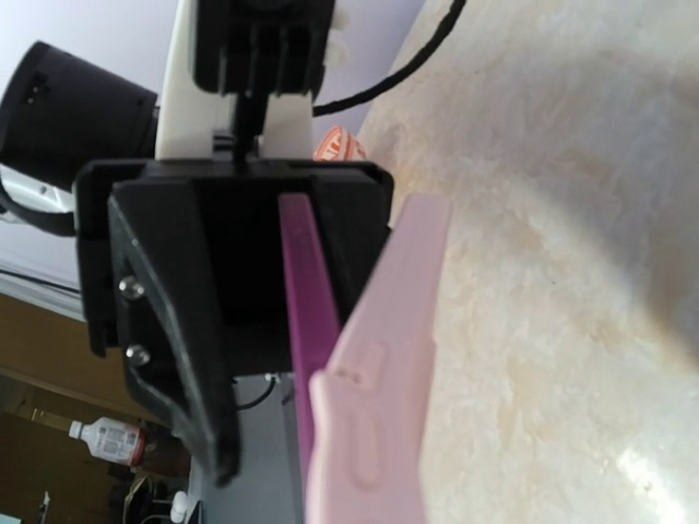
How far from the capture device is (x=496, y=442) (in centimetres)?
27.2

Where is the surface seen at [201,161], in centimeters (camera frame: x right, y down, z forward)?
(-4.7, -3.4, 18.0)

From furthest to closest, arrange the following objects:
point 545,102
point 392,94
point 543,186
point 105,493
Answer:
point 105,493, point 392,94, point 545,102, point 543,186

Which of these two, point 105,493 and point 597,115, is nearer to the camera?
point 597,115

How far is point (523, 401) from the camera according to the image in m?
0.265

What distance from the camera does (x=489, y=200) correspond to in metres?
0.362

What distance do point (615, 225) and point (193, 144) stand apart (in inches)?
7.50

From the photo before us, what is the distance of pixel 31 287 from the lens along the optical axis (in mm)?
799

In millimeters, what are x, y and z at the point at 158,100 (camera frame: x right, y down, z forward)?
(-80, -70, 230)

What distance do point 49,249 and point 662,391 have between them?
81.9 centimetres

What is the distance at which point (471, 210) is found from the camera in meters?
0.381

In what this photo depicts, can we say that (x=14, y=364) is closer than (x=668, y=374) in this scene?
No

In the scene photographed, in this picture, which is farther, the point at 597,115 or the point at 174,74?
the point at 597,115

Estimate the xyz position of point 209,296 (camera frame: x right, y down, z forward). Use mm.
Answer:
(-28, 7, 115)

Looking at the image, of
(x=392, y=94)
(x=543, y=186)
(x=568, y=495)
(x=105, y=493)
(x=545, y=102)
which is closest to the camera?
(x=568, y=495)

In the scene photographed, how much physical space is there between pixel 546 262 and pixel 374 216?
0.171 m

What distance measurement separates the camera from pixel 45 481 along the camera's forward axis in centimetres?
508.7

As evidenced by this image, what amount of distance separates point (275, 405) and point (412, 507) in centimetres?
59.3

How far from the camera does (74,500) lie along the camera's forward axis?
5079 mm

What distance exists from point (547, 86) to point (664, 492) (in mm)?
255

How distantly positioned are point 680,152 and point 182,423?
227 millimetres

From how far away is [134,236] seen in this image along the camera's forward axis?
0.123 metres

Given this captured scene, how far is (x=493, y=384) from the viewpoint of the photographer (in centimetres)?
29.2
